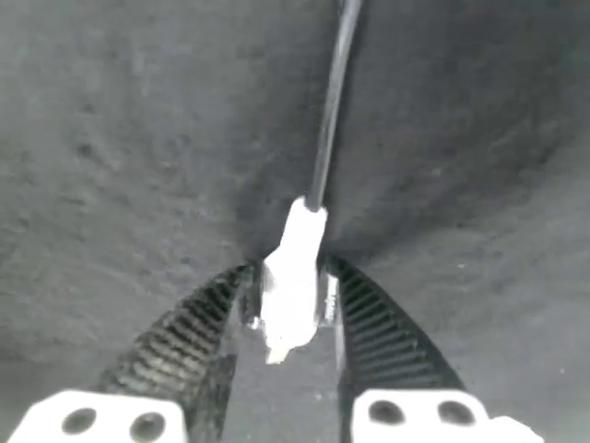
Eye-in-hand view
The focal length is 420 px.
distance from camera to the white plug at (293, 277)? (Unit: centimetres) A rough figure will do. Say it as you would aloud.
=> twelve centimetres
Camera distance of the spot at (349, 132)? (Unit: centimetres) A rough figure will do. Say it as you would aloud.
=> ten centimetres
In the actual world, the spot at (512, 45) is how far from the white plug at (293, 277)? (Unit: centimetres) A rough figure will do. Say it as you would aloud.
=> seven centimetres
Give the depth of the spot at (147, 56) relative to the camera. (Unit: centimetres) A rough figure will do. Say it as you would aloud.
=> eight centimetres
Let me check the distance from the spot at (478, 88) to the spot at (111, 58). (Unit: centimetres) A rough figure will do. Say it as you would aloud.
=> eight centimetres
